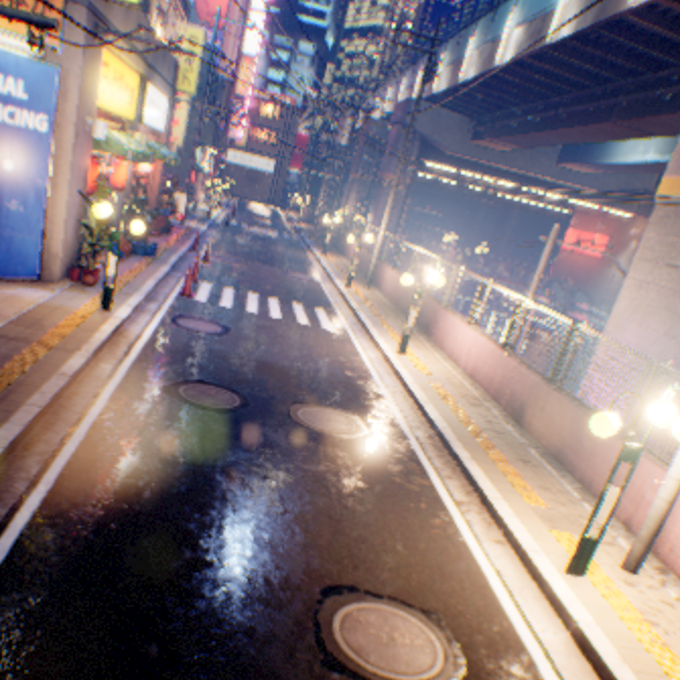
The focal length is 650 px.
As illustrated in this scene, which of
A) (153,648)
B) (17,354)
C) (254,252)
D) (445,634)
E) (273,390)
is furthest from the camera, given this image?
(254,252)

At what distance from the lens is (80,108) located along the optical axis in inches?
572

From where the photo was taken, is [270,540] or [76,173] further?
[76,173]

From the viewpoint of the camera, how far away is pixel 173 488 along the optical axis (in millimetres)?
7396

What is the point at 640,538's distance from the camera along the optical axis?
26.0 ft

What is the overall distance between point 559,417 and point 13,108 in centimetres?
1196

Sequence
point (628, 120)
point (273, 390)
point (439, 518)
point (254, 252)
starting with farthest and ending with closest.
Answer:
point (254, 252)
point (628, 120)
point (273, 390)
point (439, 518)

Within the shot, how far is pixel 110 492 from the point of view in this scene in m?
6.91

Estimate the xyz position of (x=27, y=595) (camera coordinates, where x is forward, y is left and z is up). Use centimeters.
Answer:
(492, 261, -213)

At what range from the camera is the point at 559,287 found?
1928 inches

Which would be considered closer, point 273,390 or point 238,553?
point 238,553

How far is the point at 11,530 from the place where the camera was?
18.8 feet

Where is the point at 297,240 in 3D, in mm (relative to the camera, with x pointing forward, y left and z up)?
(46489, 3213, 6519)

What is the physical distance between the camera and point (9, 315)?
1164 centimetres

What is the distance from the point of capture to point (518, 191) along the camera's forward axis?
191 ft

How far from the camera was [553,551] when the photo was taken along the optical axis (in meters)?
8.03

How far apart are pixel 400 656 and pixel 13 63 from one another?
12.9 meters

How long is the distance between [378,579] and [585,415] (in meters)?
5.85

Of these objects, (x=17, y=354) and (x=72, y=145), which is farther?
(x=72, y=145)

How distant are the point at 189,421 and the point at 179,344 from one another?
4272mm

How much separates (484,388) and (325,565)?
935 cm

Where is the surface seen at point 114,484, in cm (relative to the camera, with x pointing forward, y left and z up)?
(711, 262, -168)

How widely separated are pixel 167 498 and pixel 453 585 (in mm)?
3356
